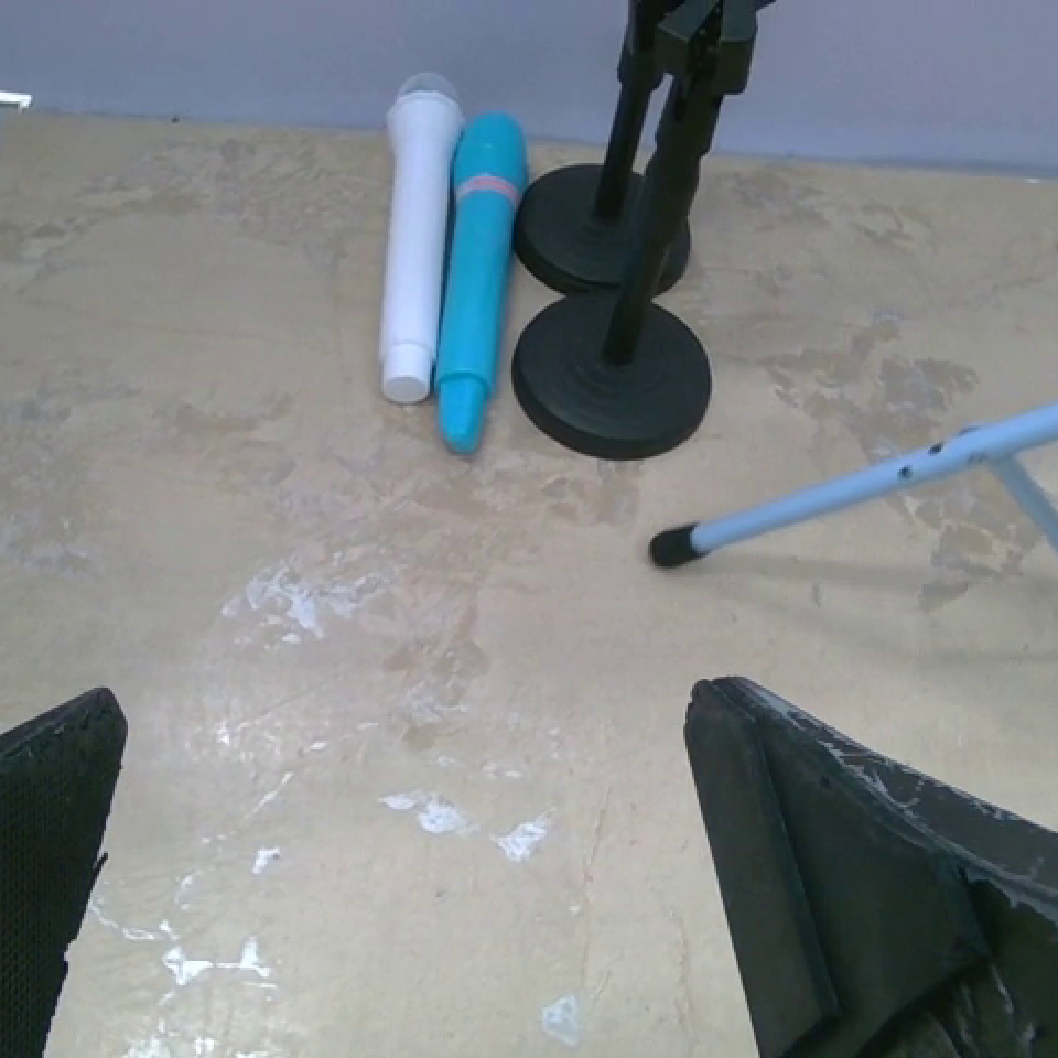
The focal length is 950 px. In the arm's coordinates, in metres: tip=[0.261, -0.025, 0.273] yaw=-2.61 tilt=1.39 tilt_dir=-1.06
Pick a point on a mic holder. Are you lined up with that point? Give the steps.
Mic holder: at (609, 373)
Where the gripper would land if lowered vertically: (401, 954)
Gap right in the image ≈ 0.101 m
Gap up in the image ≈ 0.285 m
Image right, in the arm's axes = (cos(yaw), sin(yaw)) = (cos(-2.61), sin(-2.61)) = (-0.862, -0.507)
Image up, in the arm's axes = (-sin(yaw), cos(yaw)) = (0.507, -0.862)
Move = gap right × image right + gap up × image up = 0.101 × (-0.862, -0.507) + 0.285 × (0.507, -0.862) = (0.057, -0.297) m
Goal = tip + move = (0.261, -0.025) + (0.057, -0.297) = (0.318, -0.322) m
Distance to move = √(0.057² + (-0.297)²) = 0.302 m
Lined up (within 0.02 m)? 0.302 ≥ 0.02, so no
